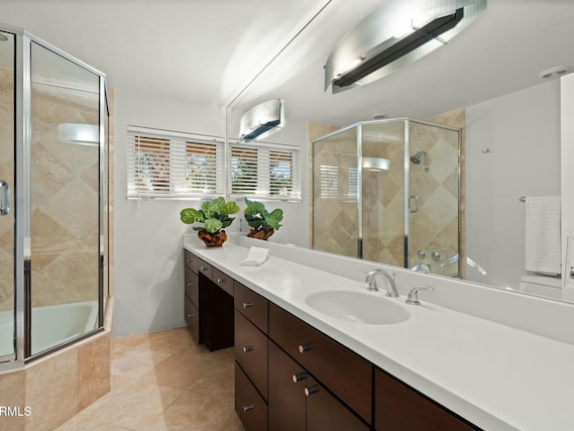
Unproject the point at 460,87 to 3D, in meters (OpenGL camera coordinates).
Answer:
(0.55, 0.41, -0.94)

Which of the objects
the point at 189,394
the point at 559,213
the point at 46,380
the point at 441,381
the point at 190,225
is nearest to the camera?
the point at 441,381

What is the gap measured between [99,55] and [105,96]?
272mm

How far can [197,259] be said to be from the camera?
237cm

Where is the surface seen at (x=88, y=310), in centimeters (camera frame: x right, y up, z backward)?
(-139, -66, -200)

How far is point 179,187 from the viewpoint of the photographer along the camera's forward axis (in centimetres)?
269

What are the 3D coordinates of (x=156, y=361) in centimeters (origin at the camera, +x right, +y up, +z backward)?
(-99, -111, -217)

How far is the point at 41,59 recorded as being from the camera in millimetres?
1613

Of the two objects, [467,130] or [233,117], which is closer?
[467,130]

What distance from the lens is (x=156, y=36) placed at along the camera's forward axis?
184 centimetres

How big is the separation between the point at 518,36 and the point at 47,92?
2330 mm

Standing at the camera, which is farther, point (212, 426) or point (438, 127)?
point (212, 426)

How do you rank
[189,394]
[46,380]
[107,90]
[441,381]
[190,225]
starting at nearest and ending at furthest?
[441,381] < [46,380] < [189,394] < [107,90] < [190,225]

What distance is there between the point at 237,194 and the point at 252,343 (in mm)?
1418

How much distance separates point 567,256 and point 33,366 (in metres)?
2.18

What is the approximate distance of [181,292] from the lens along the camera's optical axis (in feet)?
9.24

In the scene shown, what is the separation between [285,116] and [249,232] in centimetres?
113

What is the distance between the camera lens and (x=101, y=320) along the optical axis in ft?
6.33

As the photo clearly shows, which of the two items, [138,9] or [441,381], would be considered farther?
[138,9]

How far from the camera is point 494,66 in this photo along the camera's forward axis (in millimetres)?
847

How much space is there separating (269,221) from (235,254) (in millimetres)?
376

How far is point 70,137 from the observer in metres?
2.04

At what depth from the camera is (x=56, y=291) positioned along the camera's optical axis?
6.62 ft
